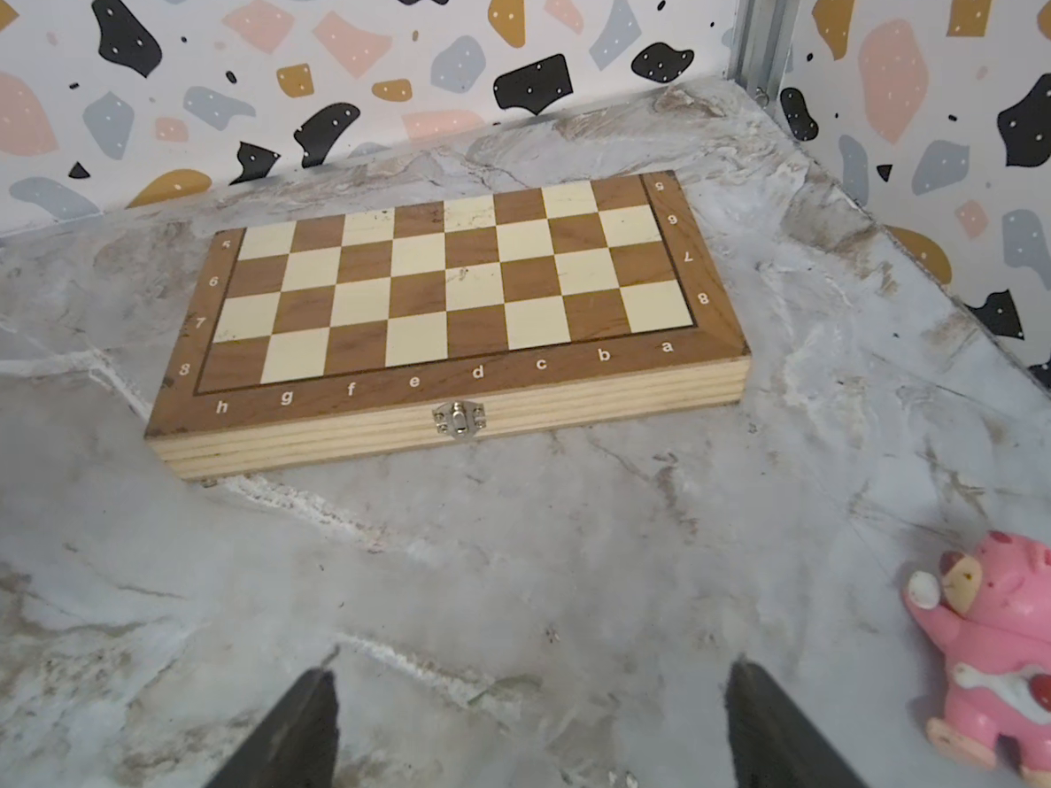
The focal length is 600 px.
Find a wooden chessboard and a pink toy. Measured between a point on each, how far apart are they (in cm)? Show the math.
Wooden chessboard: at (542, 305), depth ≈ 25.8 cm
Pink toy: at (1002, 625), depth ≈ 17.3 cm
Offset across the image ≈ 16.2 cm
Depth offset = 25.8 − 17.3 = 8.5 cm
Straight-line distance = √(offset across the image² + depth offset²) = √(16.2² + 8.5²) = 18.3 cm
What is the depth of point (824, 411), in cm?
25.2
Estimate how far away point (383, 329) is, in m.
0.256
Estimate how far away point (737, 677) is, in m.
0.092
